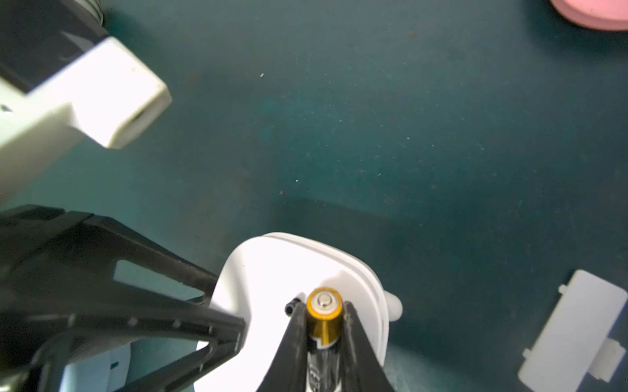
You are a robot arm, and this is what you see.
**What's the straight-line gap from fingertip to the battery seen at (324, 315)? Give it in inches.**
0.9

